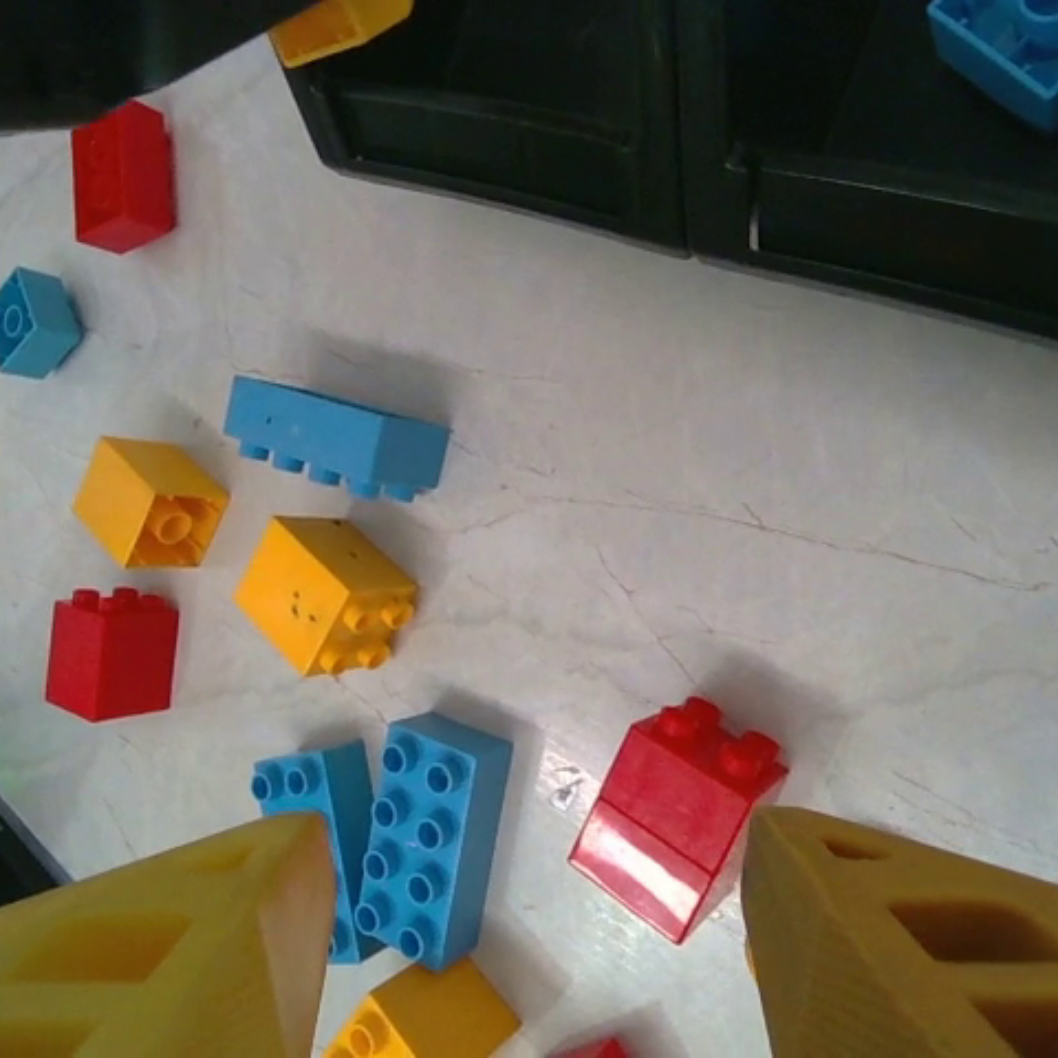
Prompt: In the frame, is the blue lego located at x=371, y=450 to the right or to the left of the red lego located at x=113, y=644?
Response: Right.

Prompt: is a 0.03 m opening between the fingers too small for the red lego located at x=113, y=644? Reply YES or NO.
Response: YES.

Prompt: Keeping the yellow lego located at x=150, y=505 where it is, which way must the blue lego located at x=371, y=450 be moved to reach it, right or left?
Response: Left.

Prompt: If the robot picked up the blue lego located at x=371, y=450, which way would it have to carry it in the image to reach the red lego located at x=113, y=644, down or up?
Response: Down.

